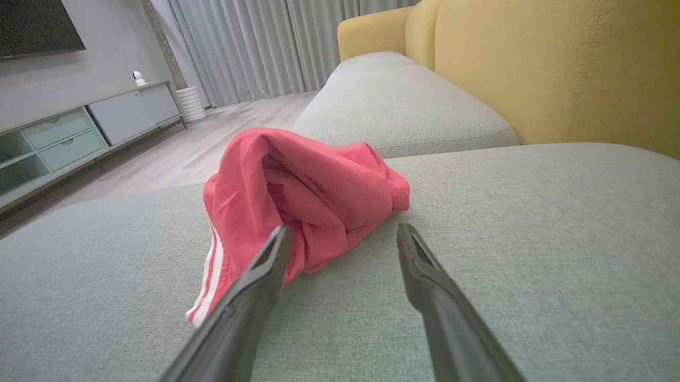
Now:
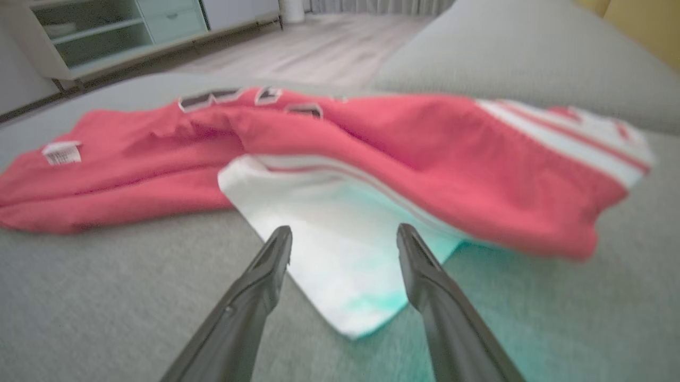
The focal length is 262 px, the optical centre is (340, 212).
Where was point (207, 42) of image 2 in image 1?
[110, 156]
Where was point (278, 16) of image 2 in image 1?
[179, 117]
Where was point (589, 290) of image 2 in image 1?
[391, 271]
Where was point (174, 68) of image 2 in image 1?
[78, 189]
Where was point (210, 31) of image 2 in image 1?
[111, 146]
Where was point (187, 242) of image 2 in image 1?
[126, 338]
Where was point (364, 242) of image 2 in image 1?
hidden
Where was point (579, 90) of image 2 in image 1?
[413, 134]
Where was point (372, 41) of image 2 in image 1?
[272, 121]
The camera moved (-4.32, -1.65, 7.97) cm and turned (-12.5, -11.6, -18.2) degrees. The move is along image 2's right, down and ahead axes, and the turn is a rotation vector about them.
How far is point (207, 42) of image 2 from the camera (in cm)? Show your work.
Same point in image 1: (110, 156)
Lens distortion: small
Corrected for the turn = (110, 156) rotated by (12.5, 11.6, 18.2) degrees = (209, 45)
Shift in y = 45 - 42 = 3 px, too small to triangulate
Depth: about 232.1 cm
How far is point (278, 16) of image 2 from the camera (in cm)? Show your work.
Same point in image 1: (179, 117)
Lens distortion: small
Corrected for the turn = (179, 117) rotated by (12.5, 11.6, 18.2) degrees = (276, 18)
Shift in x = 276 - 278 = -2 px, too small to triangulate
Depth: about 254.5 cm
